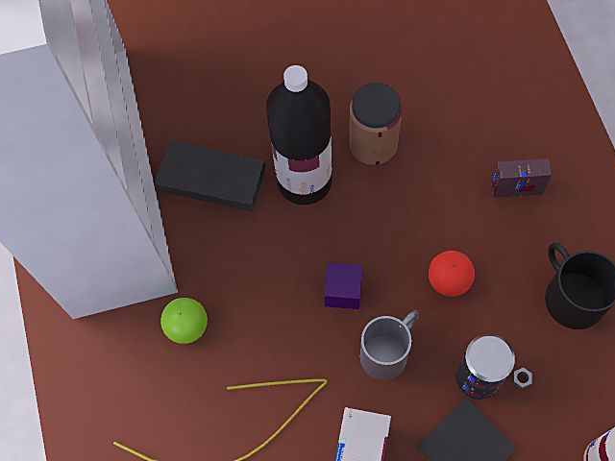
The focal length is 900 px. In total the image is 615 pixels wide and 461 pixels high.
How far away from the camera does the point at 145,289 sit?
134.1 cm

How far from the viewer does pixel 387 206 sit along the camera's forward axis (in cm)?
142.8

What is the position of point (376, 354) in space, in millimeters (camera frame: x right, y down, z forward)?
(101, 184, 1333)

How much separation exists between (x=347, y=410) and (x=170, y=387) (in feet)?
0.91

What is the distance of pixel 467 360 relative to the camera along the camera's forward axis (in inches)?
47.54

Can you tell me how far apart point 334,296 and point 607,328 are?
41.3cm

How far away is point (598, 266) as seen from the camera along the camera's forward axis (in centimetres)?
132.0

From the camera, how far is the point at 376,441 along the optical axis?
1.20 metres

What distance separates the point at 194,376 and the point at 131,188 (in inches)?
11.55

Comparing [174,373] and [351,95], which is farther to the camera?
[351,95]

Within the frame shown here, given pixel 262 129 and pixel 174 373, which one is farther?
pixel 262 129

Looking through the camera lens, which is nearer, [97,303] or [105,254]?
[105,254]

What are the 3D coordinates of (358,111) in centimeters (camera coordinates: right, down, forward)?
(7.6, -17.6, 134.1)

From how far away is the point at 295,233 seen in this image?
4.644 ft

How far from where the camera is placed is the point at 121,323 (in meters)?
1.37

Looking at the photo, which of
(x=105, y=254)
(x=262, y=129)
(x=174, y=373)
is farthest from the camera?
(x=262, y=129)

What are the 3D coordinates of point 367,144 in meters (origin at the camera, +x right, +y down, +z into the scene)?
(0.092, -0.132, 1.390)

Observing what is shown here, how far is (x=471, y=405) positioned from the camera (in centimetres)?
129.7

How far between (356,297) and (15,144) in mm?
578

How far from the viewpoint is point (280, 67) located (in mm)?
1532

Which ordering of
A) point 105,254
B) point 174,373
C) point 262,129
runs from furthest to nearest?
point 262,129 > point 174,373 > point 105,254

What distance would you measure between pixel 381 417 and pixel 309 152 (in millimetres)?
378

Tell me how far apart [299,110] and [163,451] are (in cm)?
52.1
